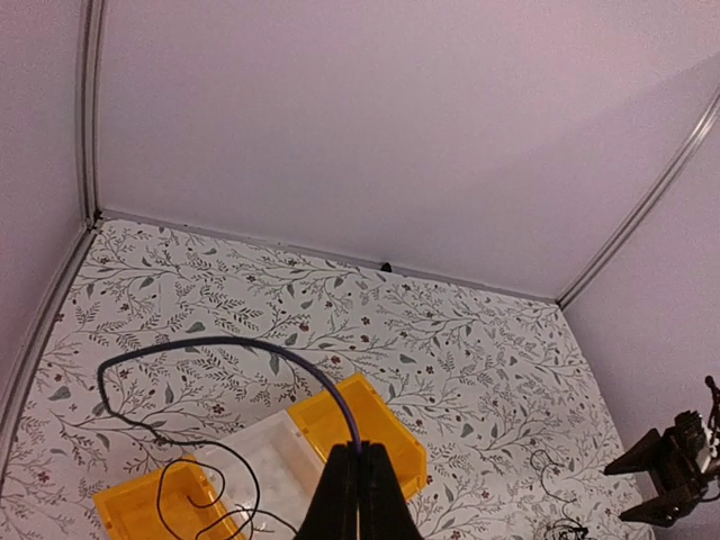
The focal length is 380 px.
[INFO] more distant: point (222, 509) or point (422, 307): Point (422, 307)
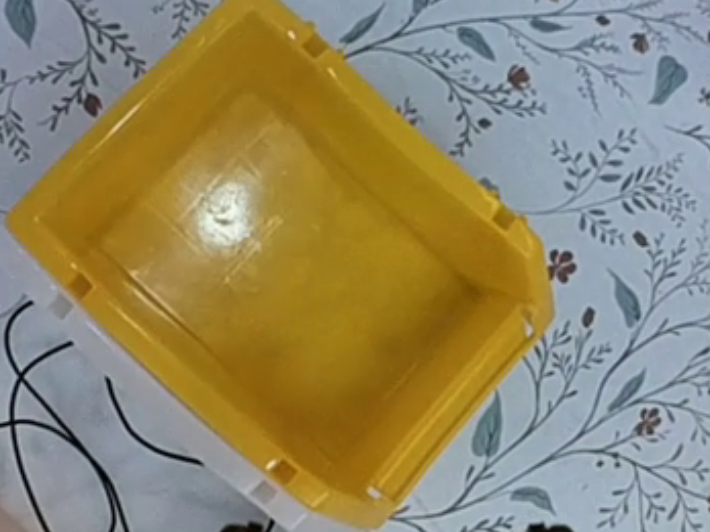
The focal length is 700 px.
[INFO] more distant: point (694, 483) or point (86, 56): Point (694, 483)
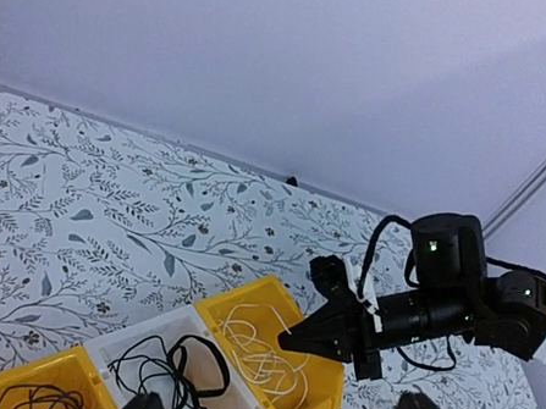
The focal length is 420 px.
[INFO] more distant: point (492, 67) or point (149, 222): Point (492, 67)
